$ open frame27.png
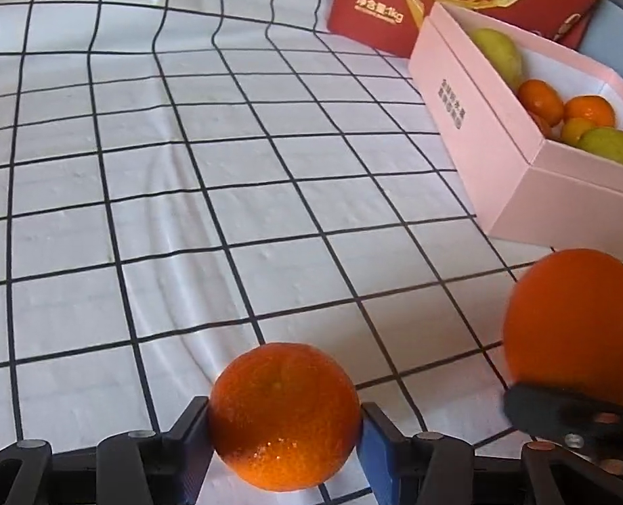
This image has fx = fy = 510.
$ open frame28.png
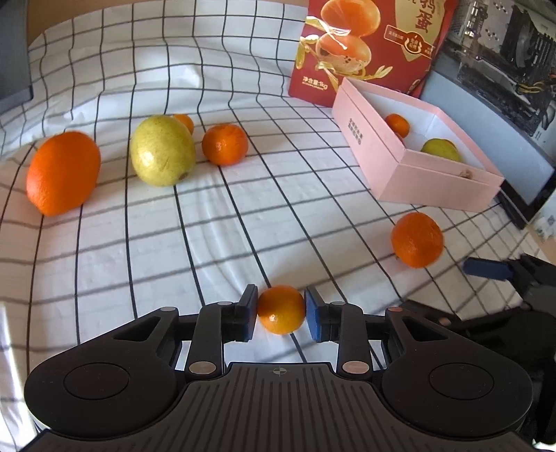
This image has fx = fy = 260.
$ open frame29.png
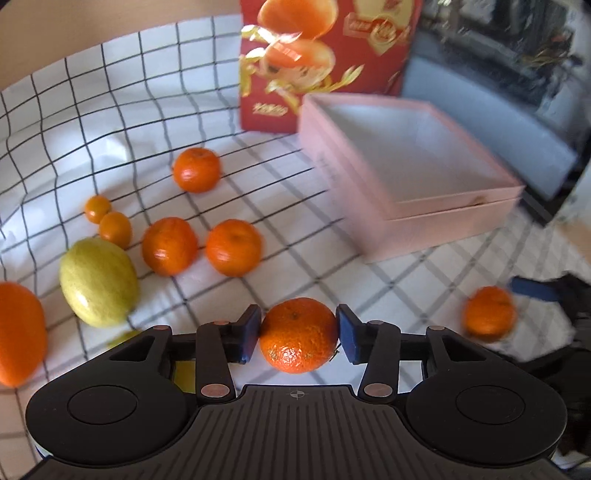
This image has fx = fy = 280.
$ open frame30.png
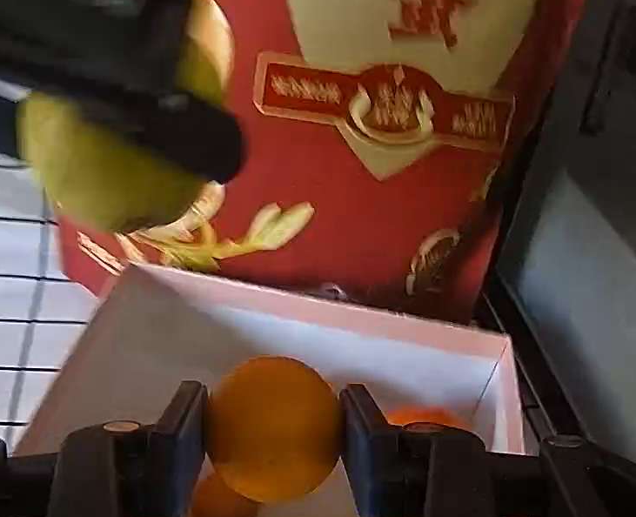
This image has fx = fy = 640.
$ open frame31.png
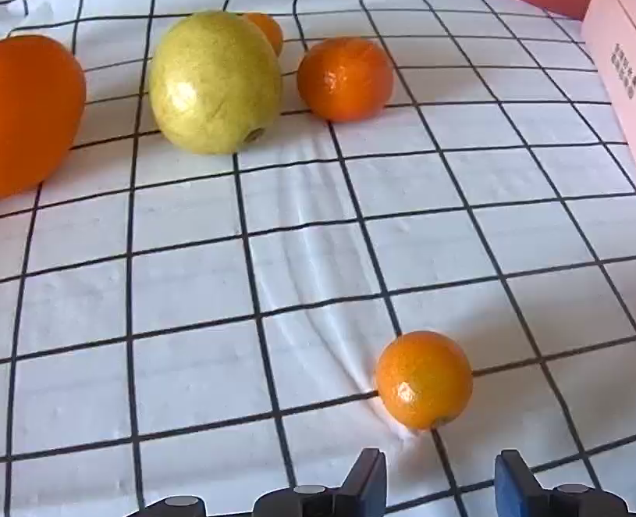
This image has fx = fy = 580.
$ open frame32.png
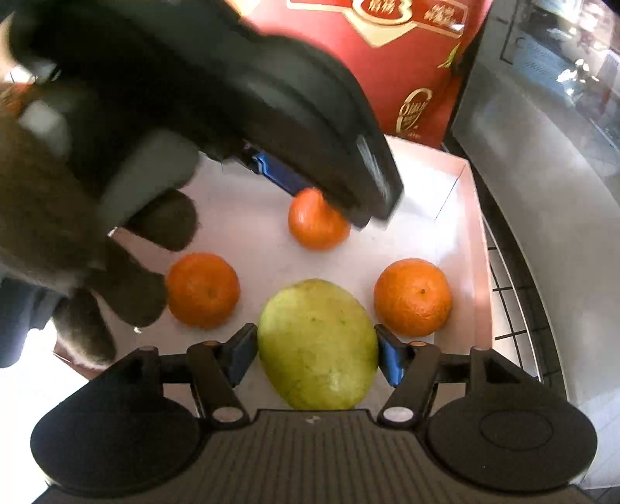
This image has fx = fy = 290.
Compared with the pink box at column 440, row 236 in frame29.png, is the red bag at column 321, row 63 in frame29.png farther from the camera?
yes
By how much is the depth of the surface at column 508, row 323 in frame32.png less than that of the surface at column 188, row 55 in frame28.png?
3.8 in
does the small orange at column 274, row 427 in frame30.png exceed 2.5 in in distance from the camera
yes
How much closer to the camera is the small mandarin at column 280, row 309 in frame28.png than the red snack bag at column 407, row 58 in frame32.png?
0.8 in
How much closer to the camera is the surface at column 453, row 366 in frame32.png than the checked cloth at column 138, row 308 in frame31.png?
5.1 in
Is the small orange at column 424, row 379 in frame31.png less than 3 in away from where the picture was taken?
no
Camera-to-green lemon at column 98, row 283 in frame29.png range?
approx. 5.5 in
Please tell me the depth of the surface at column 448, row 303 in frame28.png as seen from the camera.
approx. 7.6 in
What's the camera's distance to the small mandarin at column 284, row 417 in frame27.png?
approx. 4.9 in
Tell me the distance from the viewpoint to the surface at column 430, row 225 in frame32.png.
approx. 8.7 in
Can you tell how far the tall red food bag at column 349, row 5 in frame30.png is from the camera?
approx. 10.3 in
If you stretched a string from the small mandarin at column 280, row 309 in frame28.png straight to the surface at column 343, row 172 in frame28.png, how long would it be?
approx. 7.7 in
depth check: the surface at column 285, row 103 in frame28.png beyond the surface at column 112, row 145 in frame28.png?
yes
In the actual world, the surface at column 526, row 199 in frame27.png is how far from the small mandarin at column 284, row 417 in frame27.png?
approx. 7.5 in
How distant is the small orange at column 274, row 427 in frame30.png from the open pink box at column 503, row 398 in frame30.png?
approx. 7.9 in
